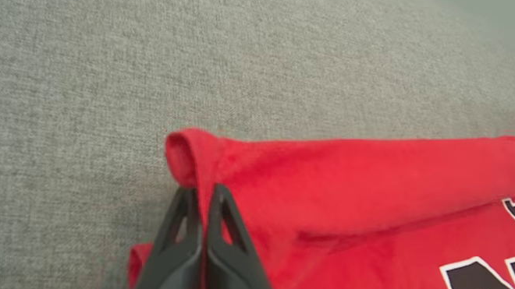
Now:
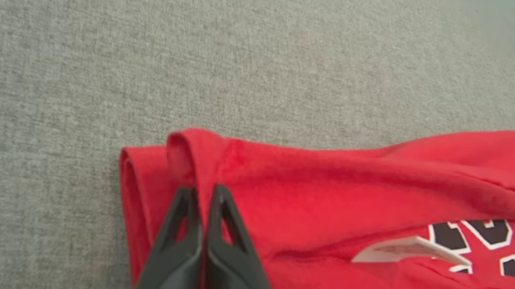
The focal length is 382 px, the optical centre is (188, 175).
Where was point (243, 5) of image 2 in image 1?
[259, 93]
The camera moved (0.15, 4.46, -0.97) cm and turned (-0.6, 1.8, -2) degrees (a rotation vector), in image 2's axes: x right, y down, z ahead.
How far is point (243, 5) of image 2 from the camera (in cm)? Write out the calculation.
Match in image 1: (259, 93)
Lens distortion: small
Without the rotation = (259, 93) rotated by (0.6, -1.8, 2) degrees = (250, 92)
Shift in y = 92 - 5 = 87 px
Pixels from centre = 92 - 175 = -83 px
Depth = (focal length * move down - pixels from centre * move ahead) / shift = (382 * 4.46 - (-83) * (-0.97)) / 87 = (1703.72 - 80.51) / 87 = 1623.21 / 87 = 18.7 cm
